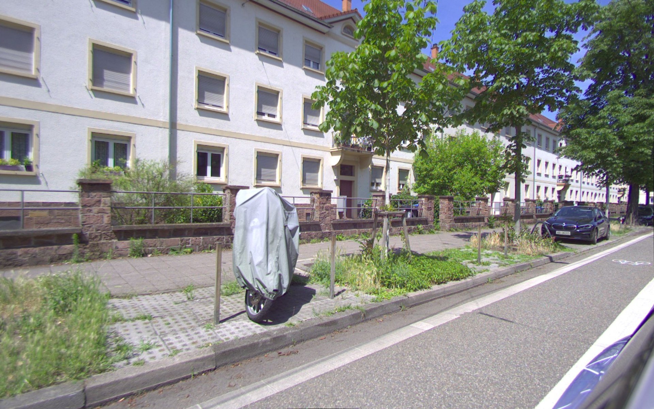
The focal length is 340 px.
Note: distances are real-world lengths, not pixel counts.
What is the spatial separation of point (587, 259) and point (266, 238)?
9582 millimetres

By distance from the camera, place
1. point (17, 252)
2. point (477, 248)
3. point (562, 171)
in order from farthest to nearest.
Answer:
1. point (562, 171)
2. point (477, 248)
3. point (17, 252)

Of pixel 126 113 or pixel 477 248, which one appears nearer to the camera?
pixel 477 248

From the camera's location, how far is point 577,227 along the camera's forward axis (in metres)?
13.0

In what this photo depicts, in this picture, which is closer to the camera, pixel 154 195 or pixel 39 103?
pixel 154 195

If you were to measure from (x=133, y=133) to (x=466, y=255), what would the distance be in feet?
39.4

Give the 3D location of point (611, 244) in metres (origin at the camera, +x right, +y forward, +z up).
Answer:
(11.18, 13.09, -1.62)

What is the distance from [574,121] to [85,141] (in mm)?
30074

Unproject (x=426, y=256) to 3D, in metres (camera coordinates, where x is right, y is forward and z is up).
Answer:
(2.38, 7.73, -1.22)

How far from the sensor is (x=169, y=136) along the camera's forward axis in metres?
13.2

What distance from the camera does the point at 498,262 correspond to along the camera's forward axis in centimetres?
792

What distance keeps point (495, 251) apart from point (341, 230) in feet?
15.0

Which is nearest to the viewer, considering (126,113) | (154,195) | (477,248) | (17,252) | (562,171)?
(17,252)

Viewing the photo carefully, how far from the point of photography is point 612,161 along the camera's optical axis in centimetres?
1867

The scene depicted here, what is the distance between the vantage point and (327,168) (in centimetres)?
1860

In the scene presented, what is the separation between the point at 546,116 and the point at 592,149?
3915 centimetres

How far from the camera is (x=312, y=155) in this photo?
17.9 meters

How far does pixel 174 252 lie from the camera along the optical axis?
7.62m

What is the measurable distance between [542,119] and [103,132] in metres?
48.7

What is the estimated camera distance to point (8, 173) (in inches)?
408

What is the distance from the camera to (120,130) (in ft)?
40.2

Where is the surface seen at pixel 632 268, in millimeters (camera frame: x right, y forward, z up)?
(7323, 8005, -1538)

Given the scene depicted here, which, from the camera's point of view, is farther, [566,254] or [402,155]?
[402,155]
